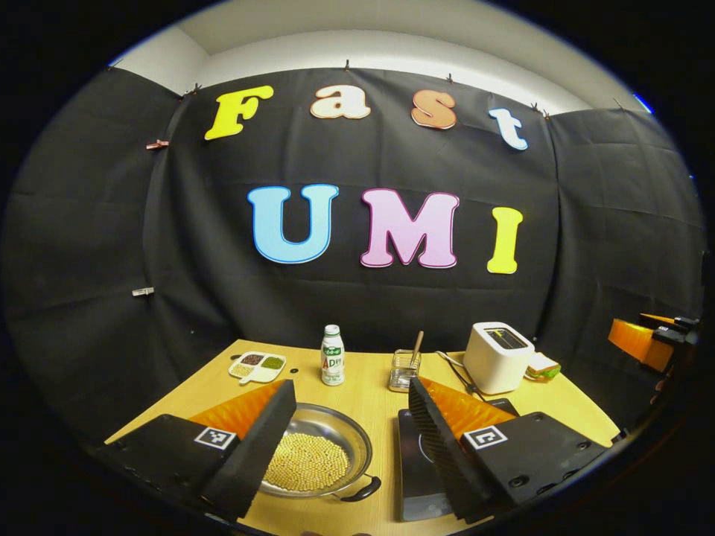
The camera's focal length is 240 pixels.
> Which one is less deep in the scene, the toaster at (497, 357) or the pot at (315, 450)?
The pot.
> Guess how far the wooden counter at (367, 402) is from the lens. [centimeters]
Roughly 51.7cm.
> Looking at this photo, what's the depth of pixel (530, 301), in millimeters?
Roughly 848mm.
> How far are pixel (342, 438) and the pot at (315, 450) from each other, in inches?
Roughly 2.5in.
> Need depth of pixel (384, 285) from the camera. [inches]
Roughly 33.6in.
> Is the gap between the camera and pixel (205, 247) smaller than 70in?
Yes.
